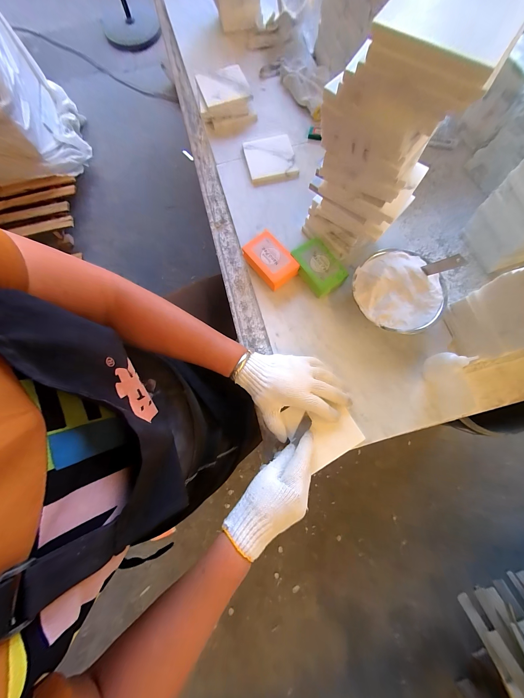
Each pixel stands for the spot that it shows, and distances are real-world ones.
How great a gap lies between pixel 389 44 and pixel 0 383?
39.0cm

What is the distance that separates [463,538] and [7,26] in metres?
3.40

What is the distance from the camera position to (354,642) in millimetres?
952

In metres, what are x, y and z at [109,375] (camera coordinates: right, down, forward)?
(-0.152, 0.026, 0.243)

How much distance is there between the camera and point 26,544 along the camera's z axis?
146 mm

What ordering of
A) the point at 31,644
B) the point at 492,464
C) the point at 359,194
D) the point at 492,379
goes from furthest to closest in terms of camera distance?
the point at 492,464 > the point at 492,379 > the point at 359,194 > the point at 31,644

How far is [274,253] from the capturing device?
0.43 meters

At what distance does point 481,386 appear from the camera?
41.4 cm

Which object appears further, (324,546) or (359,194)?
(324,546)

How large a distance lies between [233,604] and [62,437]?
1.36m

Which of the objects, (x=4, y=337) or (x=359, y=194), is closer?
(x=4, y=337)

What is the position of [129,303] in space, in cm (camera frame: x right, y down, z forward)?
(-16.0, -5.6, 29.6)

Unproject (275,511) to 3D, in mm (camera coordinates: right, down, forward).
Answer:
(16, 195, 292)

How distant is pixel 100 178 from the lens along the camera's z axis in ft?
5.20

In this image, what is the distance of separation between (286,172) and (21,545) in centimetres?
62.9

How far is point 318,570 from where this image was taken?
3.329 ft

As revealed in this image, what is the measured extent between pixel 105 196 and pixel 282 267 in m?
1.84

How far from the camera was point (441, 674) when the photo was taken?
34.81 inches

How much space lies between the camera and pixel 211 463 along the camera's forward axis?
45.6 centimetres

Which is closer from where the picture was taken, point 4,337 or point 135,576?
point 4,337

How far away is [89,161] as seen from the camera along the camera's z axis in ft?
5.02

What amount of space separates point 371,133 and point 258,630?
1.57 metres

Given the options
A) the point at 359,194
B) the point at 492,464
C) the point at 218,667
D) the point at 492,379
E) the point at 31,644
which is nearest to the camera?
the point at 31,644
